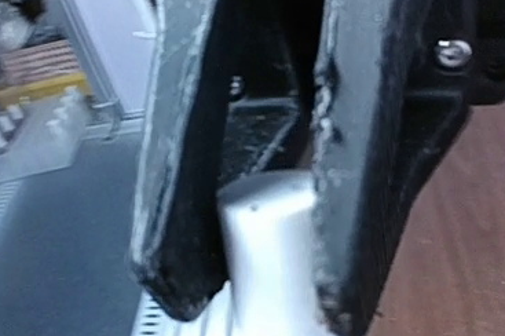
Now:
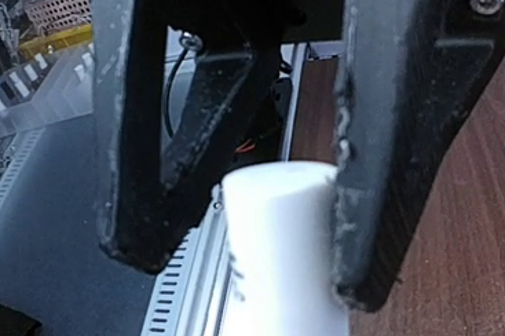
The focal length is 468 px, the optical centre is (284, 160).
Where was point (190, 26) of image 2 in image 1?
moved
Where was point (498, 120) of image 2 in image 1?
[462, 178]
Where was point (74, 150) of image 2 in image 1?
[50, 205]
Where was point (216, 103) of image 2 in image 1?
moved
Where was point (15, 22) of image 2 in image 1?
out of view
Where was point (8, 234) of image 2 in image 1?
out of view
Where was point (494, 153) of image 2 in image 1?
[458, 211]
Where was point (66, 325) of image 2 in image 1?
out of view
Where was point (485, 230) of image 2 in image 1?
[448, 287]
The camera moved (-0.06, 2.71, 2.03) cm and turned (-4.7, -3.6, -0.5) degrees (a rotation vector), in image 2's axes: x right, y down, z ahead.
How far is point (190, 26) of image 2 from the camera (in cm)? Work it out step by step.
Same point in image 1: it moved, so can't triangulate
Estimated depth ~ 10.1 cm
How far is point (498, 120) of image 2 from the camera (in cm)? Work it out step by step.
Same point in image 1: (462, 178)
Lens distortion: too large to triangulate
Estimated depth ~ 52.9 cm
